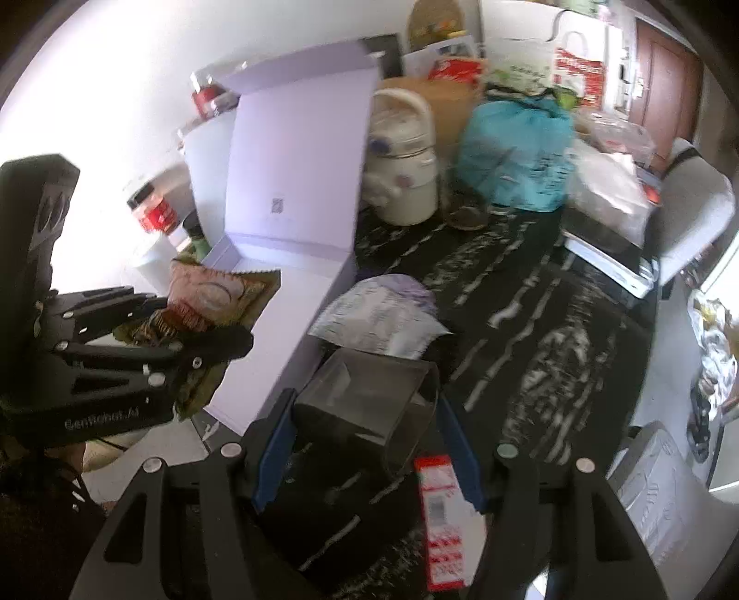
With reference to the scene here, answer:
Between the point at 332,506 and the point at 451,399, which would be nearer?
the point at 451,399

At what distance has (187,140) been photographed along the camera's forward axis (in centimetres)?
31.9

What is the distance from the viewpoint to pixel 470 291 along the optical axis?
1.102ft

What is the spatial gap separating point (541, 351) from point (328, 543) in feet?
0.966

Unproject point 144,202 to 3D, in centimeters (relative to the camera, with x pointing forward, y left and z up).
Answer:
(35.3, 39.2, 19.4)

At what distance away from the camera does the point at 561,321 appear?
0.964 ft

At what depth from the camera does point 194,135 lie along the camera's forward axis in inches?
12.37

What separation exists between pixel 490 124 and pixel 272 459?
17.91 inches

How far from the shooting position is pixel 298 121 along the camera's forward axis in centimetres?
26.9

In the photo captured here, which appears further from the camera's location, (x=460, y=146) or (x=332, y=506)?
(x=460, y=146)

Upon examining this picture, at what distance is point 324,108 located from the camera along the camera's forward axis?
25.6cm

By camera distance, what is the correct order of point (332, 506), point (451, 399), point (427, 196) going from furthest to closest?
point (427, 196) → point (332, 506) → point (451, 399)

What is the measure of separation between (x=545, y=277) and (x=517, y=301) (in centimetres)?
6.7

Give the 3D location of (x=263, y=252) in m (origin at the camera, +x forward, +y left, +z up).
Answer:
(0.357, 0.141, 0.081)

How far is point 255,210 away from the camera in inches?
12.74

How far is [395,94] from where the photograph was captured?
265 mm

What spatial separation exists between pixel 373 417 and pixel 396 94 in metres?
0.344

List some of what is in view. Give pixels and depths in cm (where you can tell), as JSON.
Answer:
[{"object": "red-and-white labelled packet", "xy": [439, 517], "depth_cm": 19.8}, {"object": "clear plastic box", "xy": [365, 402]}]
